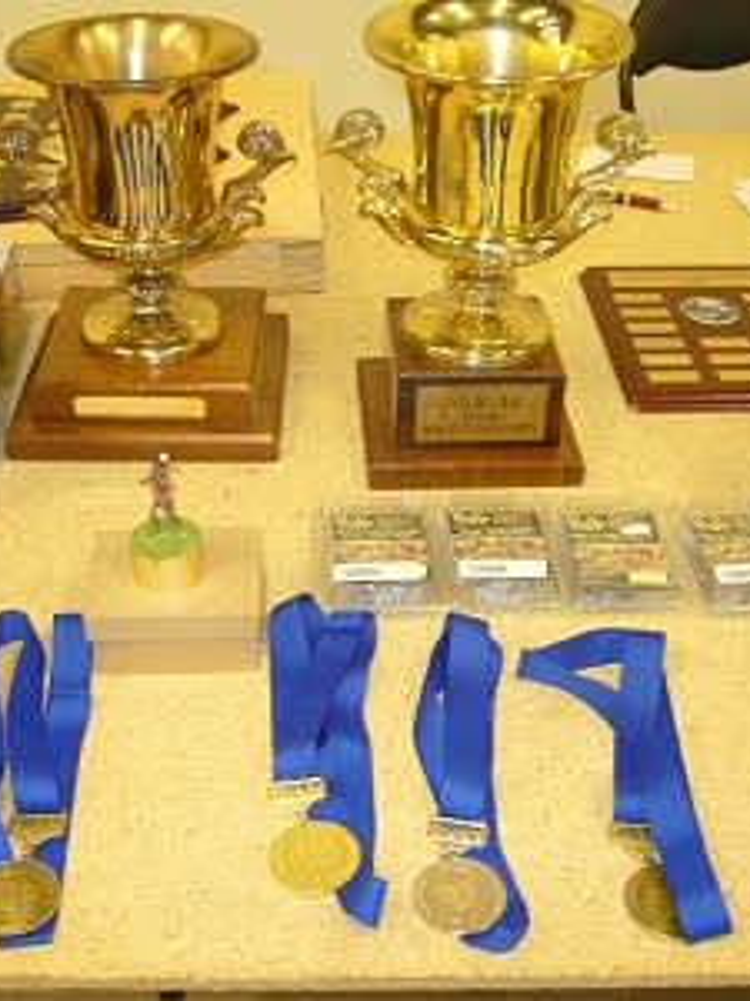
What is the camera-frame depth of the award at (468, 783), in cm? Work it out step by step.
Edge pixels: (450, 613), (485, 951)
True size across the view ~ 20.1 cm
Size in the image = sqrt((485 - 450)**2 + (951 - 613)**2) = 340 px
Focal length ~ 1350 px
Depth = focal length * true size / size in the image = 1350 * 20.1 / 340 = 79.8 cm
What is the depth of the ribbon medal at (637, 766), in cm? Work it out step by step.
Edge pixels: (615, 628), (690, 943)
True size across the view ~ 19.1 cm
Size in the image = sqrt((690 - 615)**2 + (943 - 628)**2) = 324 px
Depth = focal length * true size / size in the image = 1350 * 19.1 / 324 = 79.6 cm
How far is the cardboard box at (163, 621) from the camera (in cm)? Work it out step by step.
Edge pixels: (83, 604), (264, 604)
True size across the view ~ 12.7 cm
Size in the image = 264 - 83 = 181 px
Depth = focal length * true size / size in the image = 1350 * 12.7 / 181 = 94.7 cm
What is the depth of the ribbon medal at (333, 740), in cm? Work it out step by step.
Edge pixels: (340, 612), (352, 918)
True size across the view ~ 19.4 cm
Size in the image = sqrt((352 - 340)**2 + (918 - 612)**2) = 306 px
Depth = focal length * true size / size in the image = 1350 * 19.4 / 306 = 85.6 cm
